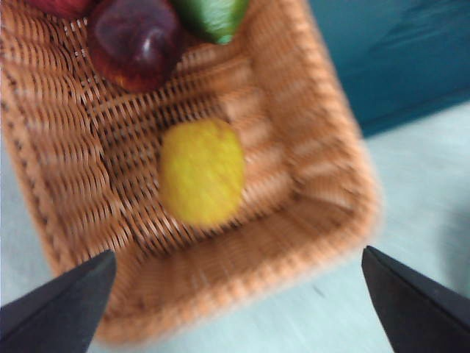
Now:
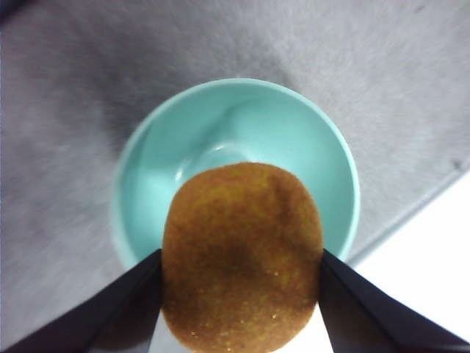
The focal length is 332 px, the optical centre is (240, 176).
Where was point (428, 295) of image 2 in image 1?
out of view
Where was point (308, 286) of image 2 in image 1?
moved
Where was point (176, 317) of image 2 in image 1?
moved
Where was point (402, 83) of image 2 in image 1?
out of view
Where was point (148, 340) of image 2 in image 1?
on the gripper
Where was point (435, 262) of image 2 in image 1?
out of view
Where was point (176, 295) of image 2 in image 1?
moved
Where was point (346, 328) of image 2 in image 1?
on the gripper
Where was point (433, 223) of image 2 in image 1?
out of view
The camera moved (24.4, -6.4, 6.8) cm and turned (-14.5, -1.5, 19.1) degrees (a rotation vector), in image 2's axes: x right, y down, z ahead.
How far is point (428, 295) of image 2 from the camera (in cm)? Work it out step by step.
Same point in image 1: out of view, so can't triangulate
Depth ≈ 24.5 cm
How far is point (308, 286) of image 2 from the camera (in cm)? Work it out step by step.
Same point in image 1: it moved, so can't triangulate
Depth ≈ 10.4 cm
